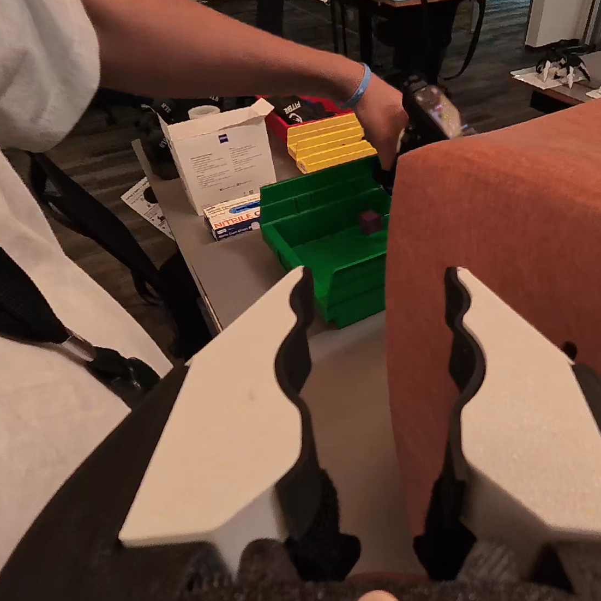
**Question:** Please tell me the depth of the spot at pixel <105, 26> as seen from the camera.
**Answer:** 439 mm.

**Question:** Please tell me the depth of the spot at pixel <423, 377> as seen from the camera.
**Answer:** 238 mm.

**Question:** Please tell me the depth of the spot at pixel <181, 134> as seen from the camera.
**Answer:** 1195 mm.

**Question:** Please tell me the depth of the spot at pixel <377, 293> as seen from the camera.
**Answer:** 528 mm.

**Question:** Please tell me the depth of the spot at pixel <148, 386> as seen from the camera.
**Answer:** 245 mm.

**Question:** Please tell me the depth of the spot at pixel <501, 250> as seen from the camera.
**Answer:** 189 mm.

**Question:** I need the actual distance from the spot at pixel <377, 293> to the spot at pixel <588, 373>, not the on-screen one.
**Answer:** 450 mm.

